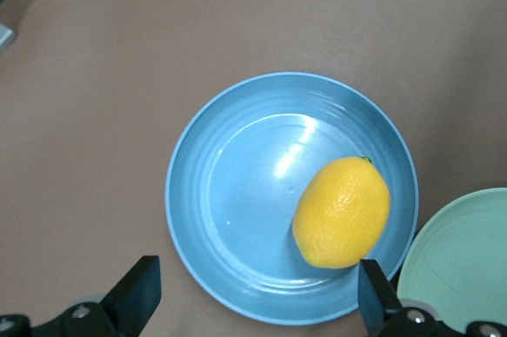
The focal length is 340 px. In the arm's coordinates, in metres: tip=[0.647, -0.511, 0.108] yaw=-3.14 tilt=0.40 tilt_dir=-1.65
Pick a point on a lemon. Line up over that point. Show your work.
Lemon: at (343, 209)
Spot straight below the gripper: (264, 268)
Offset right in the image ≈ 0.053 m
Offset up in the image ≈ 0.037 m
Image right, in the arm's axes = (cos(yaw), sin(yaw)) = (cos(-3.14), sin(-3.14)) = (-1.000, -0.002)
Image up, in the arm's axes = (-sin(yaw), cos(yaw)) = (0.002, -1.000)
Move = offset right · image right + offset up · image up = 0.053 · (-1.000, -0.002) + 0.037 · (0.002, -1.000) = (-0.053, -0.037) m
Goal = tip + move = (0.647, -0.511) + (-0.053, -0.037) = (0.594, -0.548) m
Length of the move = √((-0.053)² + (-0.037)²) = 0.065 m
Lined up already (within 0.02 m)? 0.065 ≥ 0.02, so no
